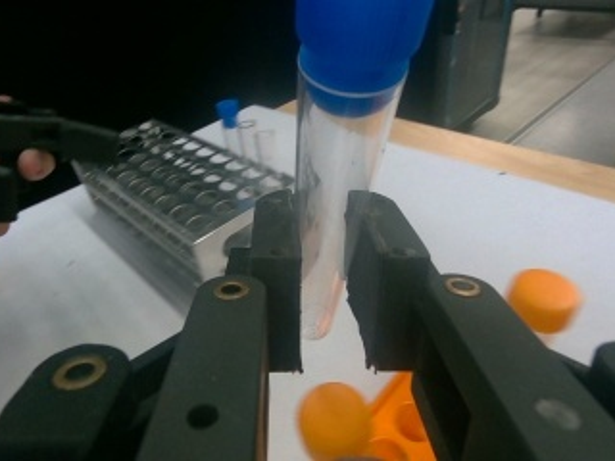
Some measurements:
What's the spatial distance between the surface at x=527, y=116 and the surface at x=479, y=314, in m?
The distance is about 2.330 m.
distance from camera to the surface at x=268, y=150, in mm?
317 mm, roughly.
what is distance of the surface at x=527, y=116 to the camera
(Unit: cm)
I'd say 207.1 cm.
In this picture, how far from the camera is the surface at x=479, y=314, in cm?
6.8 cm from the camera.
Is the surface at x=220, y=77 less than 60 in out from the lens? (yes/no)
yes
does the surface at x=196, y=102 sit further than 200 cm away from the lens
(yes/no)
no
